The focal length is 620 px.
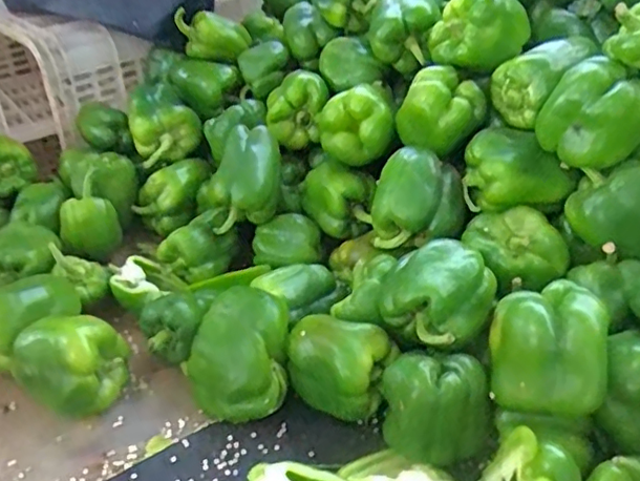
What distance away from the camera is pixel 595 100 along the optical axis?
0.55 metres

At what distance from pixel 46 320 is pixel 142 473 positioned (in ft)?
0.58

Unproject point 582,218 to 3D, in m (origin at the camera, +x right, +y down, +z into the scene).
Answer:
(0.251, -0.021, 0.591)

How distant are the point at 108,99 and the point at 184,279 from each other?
0.39 metres

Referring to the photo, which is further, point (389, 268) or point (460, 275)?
point (389, 268)

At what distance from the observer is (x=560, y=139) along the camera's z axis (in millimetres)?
578

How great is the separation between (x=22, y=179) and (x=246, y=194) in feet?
1.17

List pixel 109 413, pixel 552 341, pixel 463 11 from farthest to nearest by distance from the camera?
pixel 463 11 > pixel 109 413 > pixel 552 341

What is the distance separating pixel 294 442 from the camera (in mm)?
576

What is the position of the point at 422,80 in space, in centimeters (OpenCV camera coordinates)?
(11.1, -17.3, 67.0)

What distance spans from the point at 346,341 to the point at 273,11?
2.231 feet

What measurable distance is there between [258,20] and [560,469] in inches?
32.11

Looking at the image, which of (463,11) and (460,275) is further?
(463,11)

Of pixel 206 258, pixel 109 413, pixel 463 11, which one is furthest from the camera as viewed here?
pixel 206 258

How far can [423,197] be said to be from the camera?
638mm

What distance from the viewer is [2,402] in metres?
0.62

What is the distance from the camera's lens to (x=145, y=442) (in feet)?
1.88

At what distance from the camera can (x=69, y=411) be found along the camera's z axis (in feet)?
1.95

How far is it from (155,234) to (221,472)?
1.338 ft

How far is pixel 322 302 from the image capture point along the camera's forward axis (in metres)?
0.68

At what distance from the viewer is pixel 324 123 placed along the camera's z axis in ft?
2.35

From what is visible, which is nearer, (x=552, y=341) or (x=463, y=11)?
(x=552, y=341)

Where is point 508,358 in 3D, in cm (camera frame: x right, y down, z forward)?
(15.3, 9.6, 50.1)
